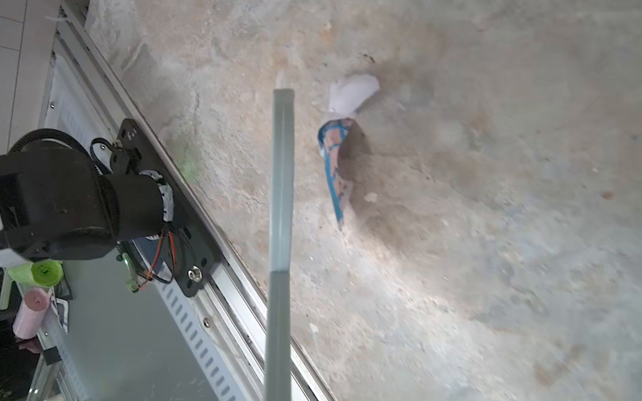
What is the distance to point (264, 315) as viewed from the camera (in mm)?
305

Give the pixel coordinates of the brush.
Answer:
(280,235)

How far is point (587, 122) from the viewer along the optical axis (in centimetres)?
19.6

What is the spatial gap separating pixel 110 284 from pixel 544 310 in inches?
18.95

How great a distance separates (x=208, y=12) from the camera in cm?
32.0

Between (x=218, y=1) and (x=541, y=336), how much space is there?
13.00 inches

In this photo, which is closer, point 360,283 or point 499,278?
point 499,278

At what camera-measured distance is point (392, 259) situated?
24.6 centimetres

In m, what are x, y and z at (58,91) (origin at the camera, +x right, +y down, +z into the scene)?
(-0.378, -0.146, 0.471)

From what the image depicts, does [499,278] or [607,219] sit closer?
[607,219]

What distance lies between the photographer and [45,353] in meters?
0.557

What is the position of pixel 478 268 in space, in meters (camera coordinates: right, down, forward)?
(0.091, 0.040, 0.220)

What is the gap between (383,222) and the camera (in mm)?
248

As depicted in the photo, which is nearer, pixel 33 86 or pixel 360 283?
pixel 360 283

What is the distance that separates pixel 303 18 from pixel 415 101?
0.343 ft

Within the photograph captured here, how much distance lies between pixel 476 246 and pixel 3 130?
2.155 feet

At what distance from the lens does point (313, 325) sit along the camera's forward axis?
0.281 metres

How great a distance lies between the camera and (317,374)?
282 millimetres
